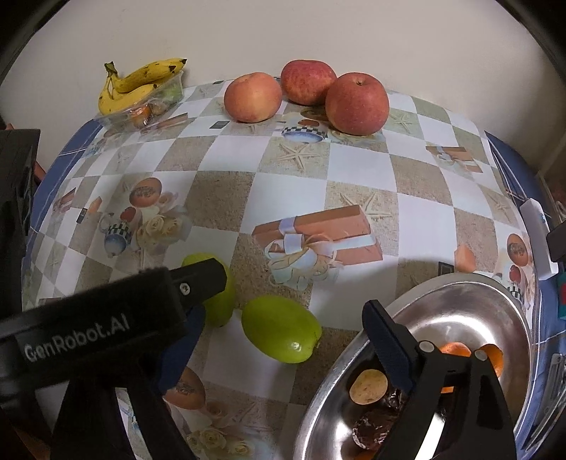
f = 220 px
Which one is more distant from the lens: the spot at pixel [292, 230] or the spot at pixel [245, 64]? the spot at pixel [245, 64]
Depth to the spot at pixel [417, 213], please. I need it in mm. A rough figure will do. 170 mm
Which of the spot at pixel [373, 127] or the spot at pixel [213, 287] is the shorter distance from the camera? the spot at pixel [213, 287]
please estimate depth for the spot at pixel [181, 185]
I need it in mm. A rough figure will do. 211 mm
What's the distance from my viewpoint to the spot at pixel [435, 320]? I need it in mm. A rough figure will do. 135 mm
